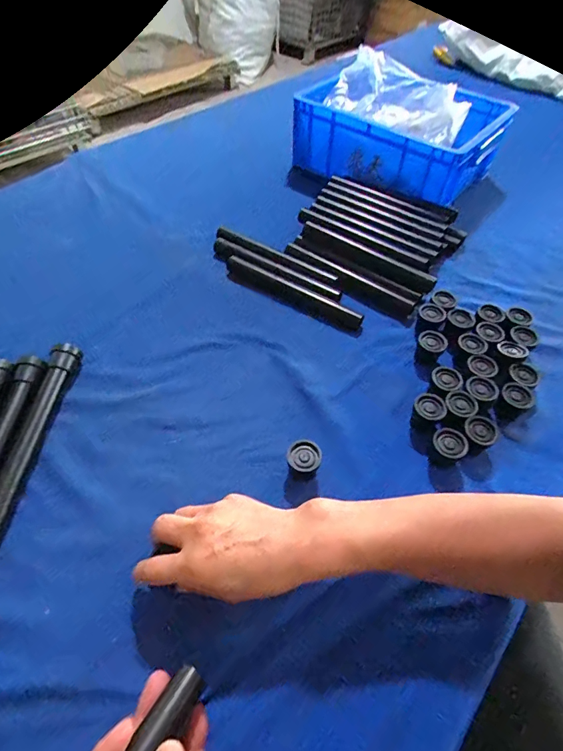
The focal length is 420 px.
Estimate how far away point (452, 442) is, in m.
0.441
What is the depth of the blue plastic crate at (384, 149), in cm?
73.7
